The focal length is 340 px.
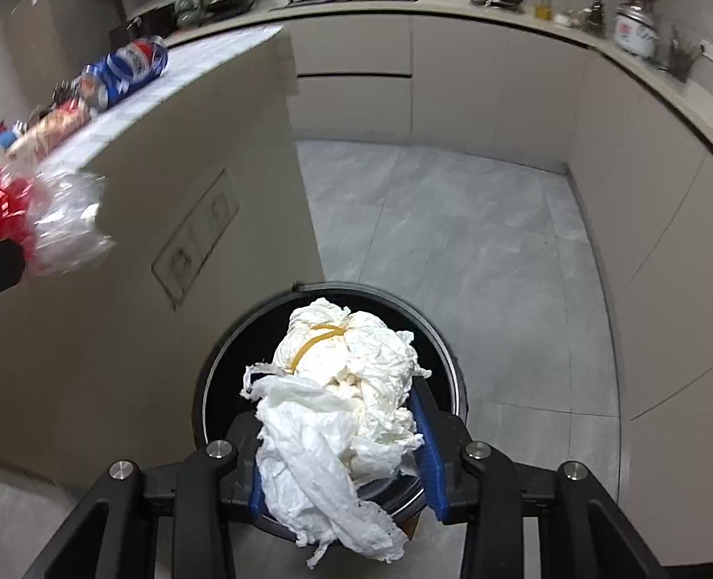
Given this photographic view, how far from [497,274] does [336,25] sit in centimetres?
133.6

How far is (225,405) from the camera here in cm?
31.2

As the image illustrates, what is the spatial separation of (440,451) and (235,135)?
49.6cm

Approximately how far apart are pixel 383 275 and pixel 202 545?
3.873 ft

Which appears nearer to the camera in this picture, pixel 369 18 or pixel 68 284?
pixel 68 284

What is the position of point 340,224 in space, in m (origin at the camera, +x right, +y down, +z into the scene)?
(-0.067, -0.272, 1.391)

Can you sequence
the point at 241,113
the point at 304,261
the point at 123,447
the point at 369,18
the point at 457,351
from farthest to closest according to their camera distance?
1. the point at 369,18
2. the point at 457,351
3. the point at 304,261
4. the point at 241,113
5. the point at 123,447

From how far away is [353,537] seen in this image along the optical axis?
2.54 inches

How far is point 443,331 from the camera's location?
1.060 m

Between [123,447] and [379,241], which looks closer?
[123,447]

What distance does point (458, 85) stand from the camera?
135.5cm

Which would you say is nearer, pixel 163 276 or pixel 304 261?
pixel 163 276

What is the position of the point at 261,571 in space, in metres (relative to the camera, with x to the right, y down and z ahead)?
(-0.250, 0.759, 0.642)

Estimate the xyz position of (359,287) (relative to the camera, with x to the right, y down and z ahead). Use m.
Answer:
(0.003, -0.002, 0.338)

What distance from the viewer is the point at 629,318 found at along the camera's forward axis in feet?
2.795

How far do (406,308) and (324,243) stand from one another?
104.4cm

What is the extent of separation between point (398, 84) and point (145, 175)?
1.524 metres

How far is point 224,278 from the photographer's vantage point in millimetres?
489

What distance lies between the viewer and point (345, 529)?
64mm

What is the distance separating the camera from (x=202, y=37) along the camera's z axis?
4.411 feet

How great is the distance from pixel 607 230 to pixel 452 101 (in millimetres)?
944

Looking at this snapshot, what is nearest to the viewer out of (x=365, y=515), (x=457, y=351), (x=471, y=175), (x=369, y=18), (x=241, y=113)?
(x=365, y=515)

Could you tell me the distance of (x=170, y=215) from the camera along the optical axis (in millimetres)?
348
